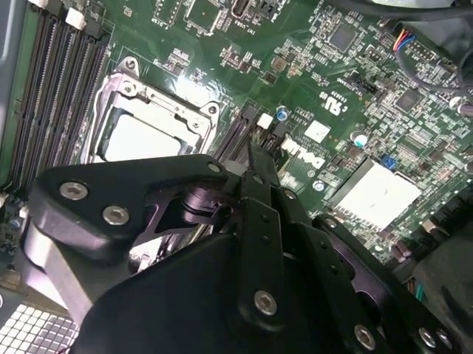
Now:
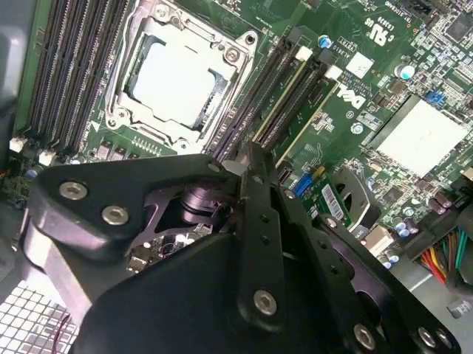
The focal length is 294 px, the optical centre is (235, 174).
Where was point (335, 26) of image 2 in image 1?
[292, 98]
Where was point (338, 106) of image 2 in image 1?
[299, 166]
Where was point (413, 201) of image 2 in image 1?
[377, 248]
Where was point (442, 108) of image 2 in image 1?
[396, 169]
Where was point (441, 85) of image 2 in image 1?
[395, 149]
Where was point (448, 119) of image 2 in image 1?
[403, 179]
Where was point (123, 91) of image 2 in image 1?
[96, 153]
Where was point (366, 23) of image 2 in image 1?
[320, 96]
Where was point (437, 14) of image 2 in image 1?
[386, 89]
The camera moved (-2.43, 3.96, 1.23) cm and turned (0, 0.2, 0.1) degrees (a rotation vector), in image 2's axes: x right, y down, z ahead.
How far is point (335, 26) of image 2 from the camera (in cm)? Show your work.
Match in image 1: (292, 98)
Lens distortion: small
Corrected for the turn = (292, 98) rotated by (0, -0.2, -0.1) degrees = (291, 98)
Shift in y = 98 - 26 = 72 px
Pixels from centre = 98 - 174 = -76 px
Depth = (focal length * move down - pixels from centre * move ahead) / shift = (294 * 3.96 - (-76) * 1.23) / 72 = (1164.24 - (-93.48)) / 72 = 1257.72 / 72 = 17.5 cm
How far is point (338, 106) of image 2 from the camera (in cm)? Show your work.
Match in image 1: (299, 166)
Lens distortion: small
Corrected for the turn = (299, 166) rotated by (0, -0.2, -0.1) degrees = (298, 166)
Shift in y = 166 - 106 = 60 px
Pixels from centre = 166 - 174 = -8 px
Depth = (focal length * move down - pixels from centre * move ahead) / shift = (294 * 3.96 - (-8) * 1.23) / 60 = (1164.24 - (-9.84)) / 60 = 1174.08 / 60 = 19.6 cm
